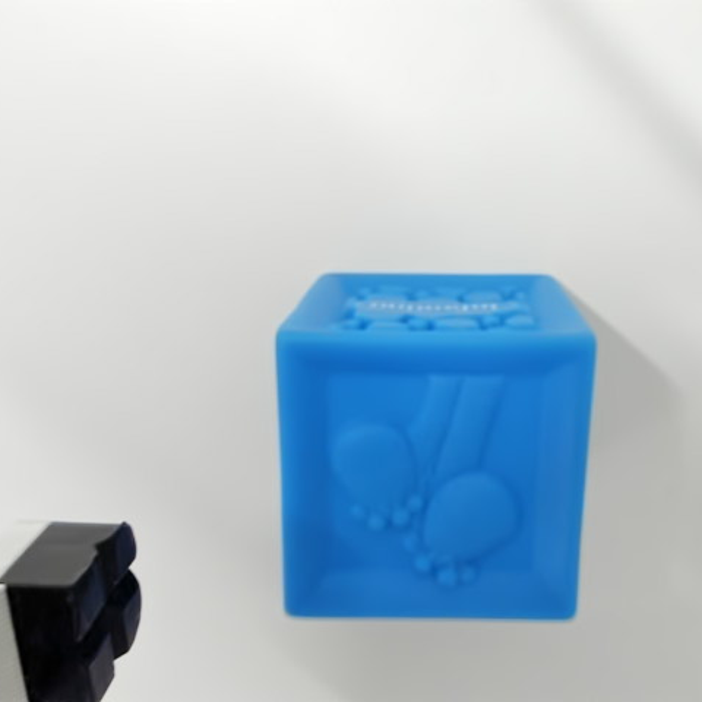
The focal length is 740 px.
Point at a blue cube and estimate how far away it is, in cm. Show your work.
Location: (436, 391)
Edge pixels: (282, 444), (587, 447)
Size in pixels = √((587 - 282)² + (447 - 444)²) = 305 px
Real size ≈ 5.2 cm
Depth = focal length × real size / size in pixels = 740 × 5.2 / 305 = 12.6 cm
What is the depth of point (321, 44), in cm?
15.5
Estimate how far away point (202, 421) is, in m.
0.178
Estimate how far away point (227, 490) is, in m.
0.183
